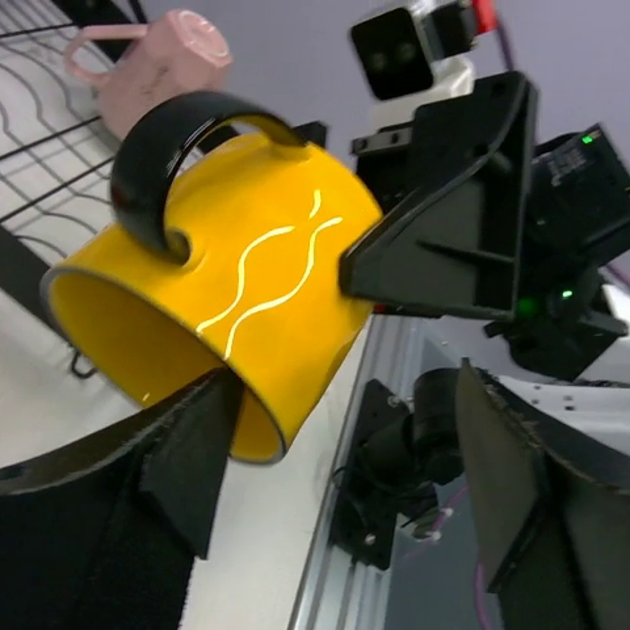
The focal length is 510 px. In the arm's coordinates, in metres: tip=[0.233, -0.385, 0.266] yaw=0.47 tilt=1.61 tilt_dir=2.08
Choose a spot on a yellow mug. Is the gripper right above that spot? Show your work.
Yellow mug: pixel (211, 272)
Where the gripper would land: (269, 450)
Offset right in the picture ≈ -0.049 m
Offset up in the picture ≈ 0.018 m
Picture right, in the arm's axes = (cos(yaw), sin(yaw)) = (cos(0.47), sin(0.47)) = (0.892, 0.453)
Picture up, in the arm's axes = (-sin(yaw), cos(yaw)) = (-0.453, 0.892)
Move = offset right × picture right + offset up × picture up = -0.049 × (0.892, 0.453) + 0.018 × (-0.453, 0.892) = (-0.052, -0.006) m
Goal = tip + move = (0.233, -0.385) + (-0.052, -0.006) = (0.181, -0.391) m
Distance to move = √((-0.052)² + (-0.006)²) = 0.052 m
Lined up (within 0.02 m)? 0.052 ≥ 0.02, so no
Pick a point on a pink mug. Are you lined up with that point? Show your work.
Pink mug: pixel (176, 55)
Where the gripper would land: (269, 450)
Offset right in the picture ≈ -0.094 m
Offset up in the picture ≈ 0.355 m
Picture right, in the arm's axes = (cos(yaw), sin(yaw)) = (cos(0.47), sin(0.47)) = (0.892, 0.453)
Picture up, in the arm's axes = (-sin(yaw), cos(yaw)) = (-0.453, 0.892)
Move = offset right × picture right + offset up × picture up = -0.094 × (0.892, 0.453) + 0.355 × (-0.453, 0.892) = (-0.245, 0.274) m
Goal = tip + move = (0.233, -0.385) + (-0.245, 0.274) = (-0.012, -0.111) m
Distance to move = √((-0.245)² + 0.274²) = 0.368 m
Lined up (within 0.02 m)? 0.368 ≥ 0.02, so no
